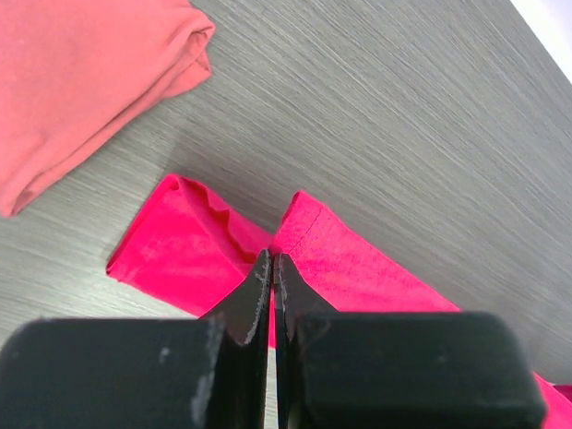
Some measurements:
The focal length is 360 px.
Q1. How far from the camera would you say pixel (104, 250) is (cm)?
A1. 30.7

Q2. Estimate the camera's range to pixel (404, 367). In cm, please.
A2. 3.1

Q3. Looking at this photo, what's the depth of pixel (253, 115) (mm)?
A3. 341

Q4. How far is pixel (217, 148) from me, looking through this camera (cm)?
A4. 33.3

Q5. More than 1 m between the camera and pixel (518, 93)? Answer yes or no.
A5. no

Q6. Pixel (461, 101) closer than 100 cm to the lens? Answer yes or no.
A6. yes

